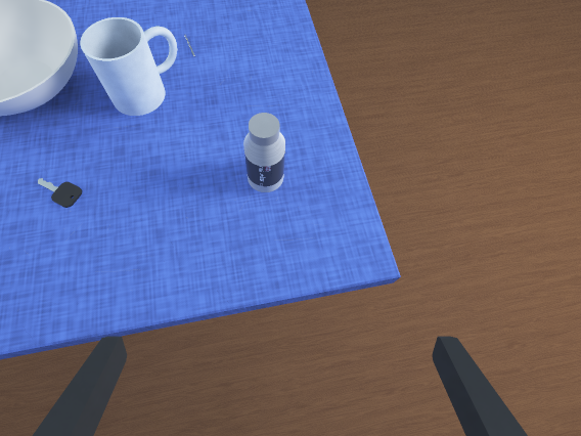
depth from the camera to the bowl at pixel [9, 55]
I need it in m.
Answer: 0.478 m
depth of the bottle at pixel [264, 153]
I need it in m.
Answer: 0.352 m
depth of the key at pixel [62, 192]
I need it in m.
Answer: 0.404 m
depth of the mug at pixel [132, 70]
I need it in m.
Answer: 0.396 m
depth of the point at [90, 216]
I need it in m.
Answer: 0.397 m
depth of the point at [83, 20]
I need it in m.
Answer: 0.523 m
